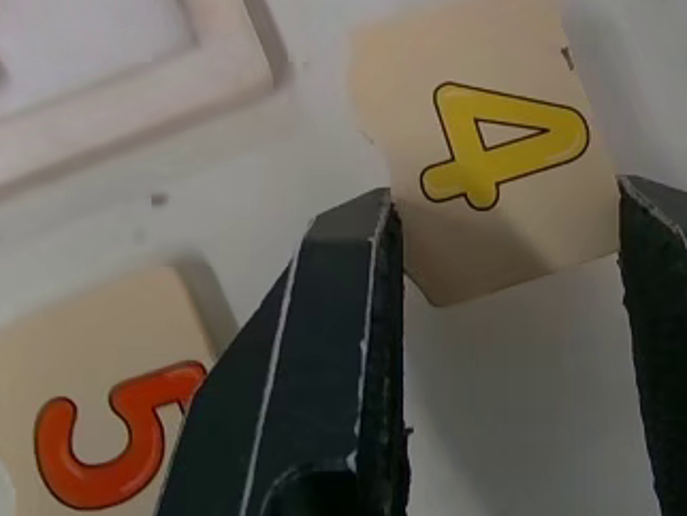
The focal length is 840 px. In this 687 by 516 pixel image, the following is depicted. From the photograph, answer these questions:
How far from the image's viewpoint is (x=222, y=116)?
0.378 feet

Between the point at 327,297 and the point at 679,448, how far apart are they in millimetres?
35

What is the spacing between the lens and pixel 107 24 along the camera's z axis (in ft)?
0.387

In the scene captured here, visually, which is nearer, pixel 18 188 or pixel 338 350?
pixel 338 350

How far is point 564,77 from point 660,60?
0.025m

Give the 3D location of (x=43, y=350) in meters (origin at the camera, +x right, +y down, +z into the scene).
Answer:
(-0.037, 0.011, 0.110)

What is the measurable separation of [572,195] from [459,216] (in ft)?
0.045

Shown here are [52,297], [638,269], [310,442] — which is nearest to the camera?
[310,442]

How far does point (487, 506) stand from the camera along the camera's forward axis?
99 mm

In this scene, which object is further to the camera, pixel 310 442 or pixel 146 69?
pixel 146 69

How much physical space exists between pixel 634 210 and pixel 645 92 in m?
0.031

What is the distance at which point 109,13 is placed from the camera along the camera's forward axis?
11.8cm

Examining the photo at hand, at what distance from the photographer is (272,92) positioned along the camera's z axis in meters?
0.116

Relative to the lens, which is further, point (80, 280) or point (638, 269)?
point (80, 280)

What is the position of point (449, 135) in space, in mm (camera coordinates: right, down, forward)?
(13, -15, 99)

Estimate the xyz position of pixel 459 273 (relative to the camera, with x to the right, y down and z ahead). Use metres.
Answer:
(0.014, 0.002, 0.099)

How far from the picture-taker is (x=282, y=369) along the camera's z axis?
6.9 cm

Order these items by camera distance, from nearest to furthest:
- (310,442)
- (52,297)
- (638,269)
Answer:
(310,442), (638,269), (52,297)

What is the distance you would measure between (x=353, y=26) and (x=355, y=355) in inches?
2.51

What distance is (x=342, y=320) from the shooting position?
72 mm

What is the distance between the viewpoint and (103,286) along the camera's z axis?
0.111m

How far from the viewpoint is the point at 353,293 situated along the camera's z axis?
0.245 feet
